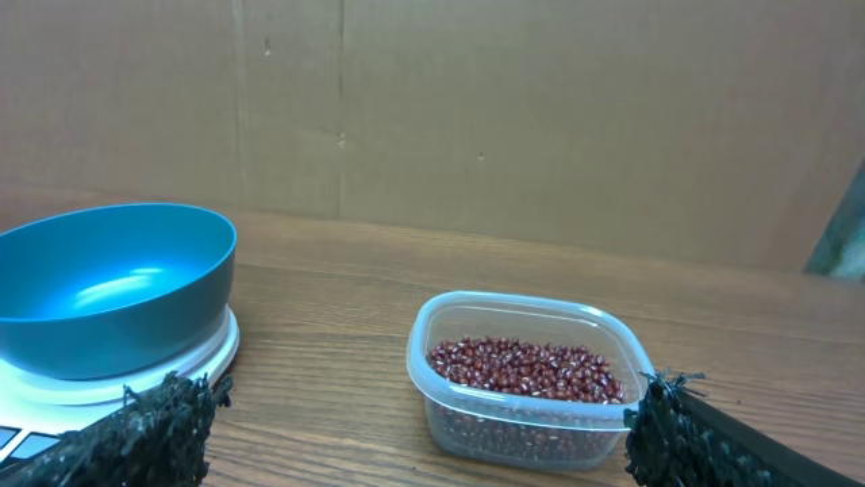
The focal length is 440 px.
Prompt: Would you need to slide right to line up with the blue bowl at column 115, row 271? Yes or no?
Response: No.

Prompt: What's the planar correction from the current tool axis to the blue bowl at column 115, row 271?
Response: Left 271 mm / down 108 mm.

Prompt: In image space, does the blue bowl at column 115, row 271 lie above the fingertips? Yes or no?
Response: Yes.

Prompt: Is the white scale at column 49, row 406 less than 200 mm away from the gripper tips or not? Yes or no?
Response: No.

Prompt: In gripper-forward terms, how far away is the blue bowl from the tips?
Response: Roughly 256 mm.

